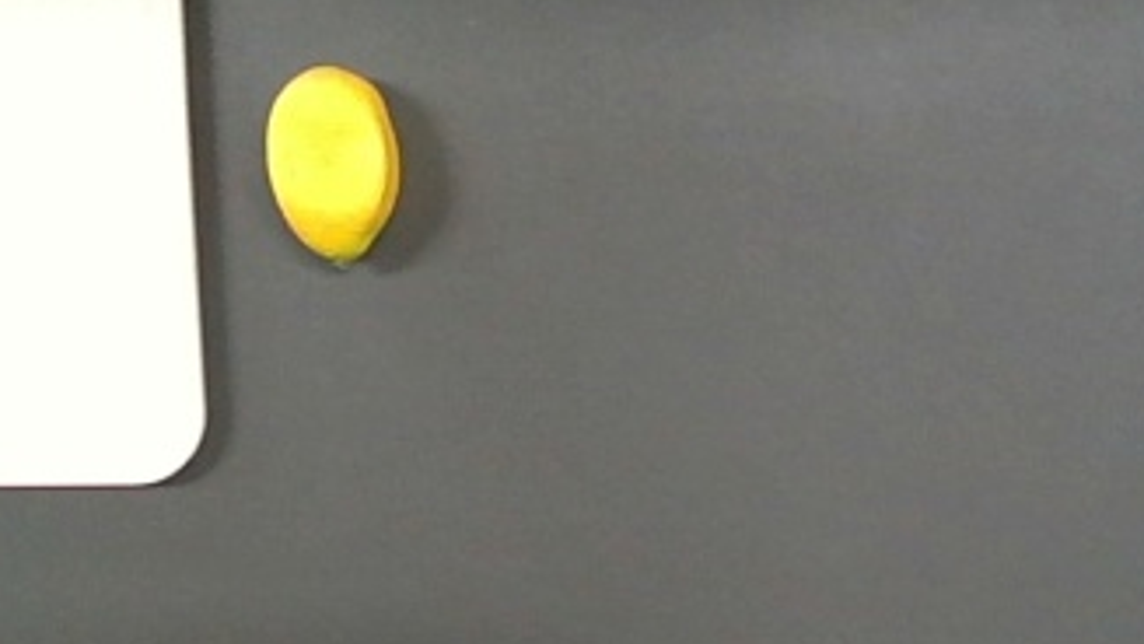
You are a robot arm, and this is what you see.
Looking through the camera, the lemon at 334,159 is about 591 millimetres away.
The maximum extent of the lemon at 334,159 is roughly 85 millimetres.
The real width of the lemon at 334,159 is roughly 56 millimetres.
